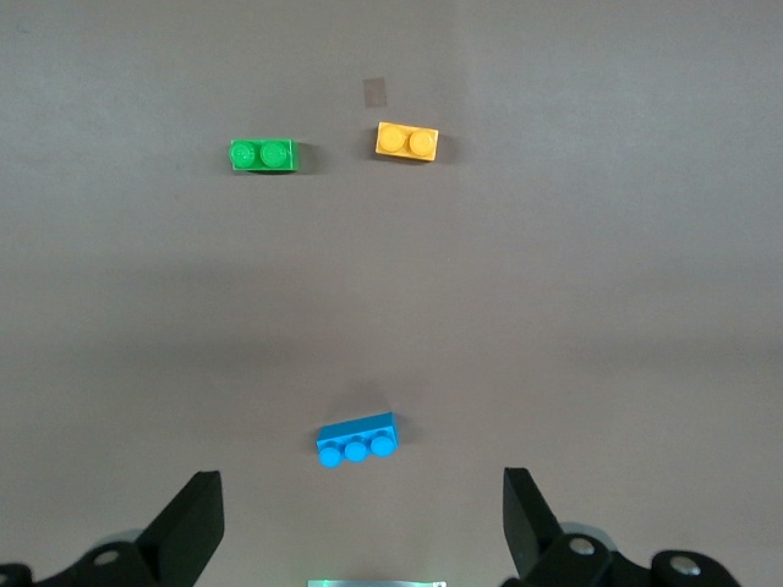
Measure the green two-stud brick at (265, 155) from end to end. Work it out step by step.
Real size ≈ 6.9 cm
Edges: (229, 155), (297, 155)
Size in the image = 297 - 229 = 68 px
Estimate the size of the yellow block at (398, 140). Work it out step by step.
Real size ≈ 6.1 cm
Edges: (377, 137), (436, 146)
Size in the image = sqrt((436 - 377)^2 + (146 - 137)^2) = 60 px
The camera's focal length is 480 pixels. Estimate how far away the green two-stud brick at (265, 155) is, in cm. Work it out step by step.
Depth = focal length * real size / size in the image = 480 * 6.9 / 68 = 48.7 cm
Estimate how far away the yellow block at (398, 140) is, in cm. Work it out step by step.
Depth = focal length * real size / size in the image = 480 * 6.1 / 60 = 48.8 cm
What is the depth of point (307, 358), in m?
0.585
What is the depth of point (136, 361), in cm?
58.4
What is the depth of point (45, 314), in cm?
56.9
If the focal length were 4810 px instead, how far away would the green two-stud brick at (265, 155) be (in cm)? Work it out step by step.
Depth = focal length * real size / size in the image = 4810 * 6.9 / 68 = 488.1 cm
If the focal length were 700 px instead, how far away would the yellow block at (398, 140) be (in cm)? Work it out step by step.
Depth = focal length * real size / size in the image = 700 * 6.1 / 60 = 71.2 cm
